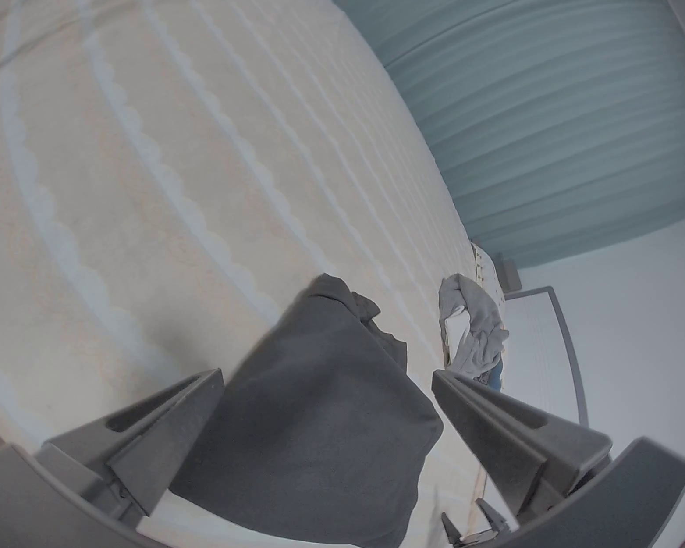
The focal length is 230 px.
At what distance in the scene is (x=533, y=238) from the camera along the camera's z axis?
54.07 inches

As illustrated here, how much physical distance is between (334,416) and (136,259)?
18.0cm

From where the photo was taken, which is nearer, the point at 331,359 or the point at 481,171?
the point at 331,359

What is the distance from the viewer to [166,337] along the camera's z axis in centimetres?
10.6

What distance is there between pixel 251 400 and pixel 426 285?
400mm

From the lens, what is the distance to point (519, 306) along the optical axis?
1.245 m

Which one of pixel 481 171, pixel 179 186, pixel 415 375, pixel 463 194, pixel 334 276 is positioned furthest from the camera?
pixel 463 194

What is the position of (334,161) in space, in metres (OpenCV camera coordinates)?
(-0.009, -0.148, 0.282)

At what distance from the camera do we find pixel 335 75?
14.50 inches

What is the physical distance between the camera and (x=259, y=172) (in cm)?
18.3

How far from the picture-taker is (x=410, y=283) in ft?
1.261

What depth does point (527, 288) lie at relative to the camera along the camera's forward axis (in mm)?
1355

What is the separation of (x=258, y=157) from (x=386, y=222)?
234 millimetres

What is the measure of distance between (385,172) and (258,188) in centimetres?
31.8

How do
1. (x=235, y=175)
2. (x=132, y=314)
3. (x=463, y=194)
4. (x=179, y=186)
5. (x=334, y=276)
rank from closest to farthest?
(x=132, y=314) → (x=179, y=186) → (x=235, y=175) → (x=334, y=276) → (x=463, y=194)

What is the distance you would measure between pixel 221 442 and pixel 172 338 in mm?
68

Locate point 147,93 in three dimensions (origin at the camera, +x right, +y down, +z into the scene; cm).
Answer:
(-14.7, -13.8, 10.5)

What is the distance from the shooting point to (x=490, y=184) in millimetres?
1307

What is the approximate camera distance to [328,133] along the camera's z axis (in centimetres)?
28.6

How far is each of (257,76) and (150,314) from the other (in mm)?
275

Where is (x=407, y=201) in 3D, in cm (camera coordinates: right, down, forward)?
(14.6, -15.8, 48.4)

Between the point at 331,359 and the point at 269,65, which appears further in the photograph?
the point at 269,65

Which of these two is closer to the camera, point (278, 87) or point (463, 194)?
point (278, 87)
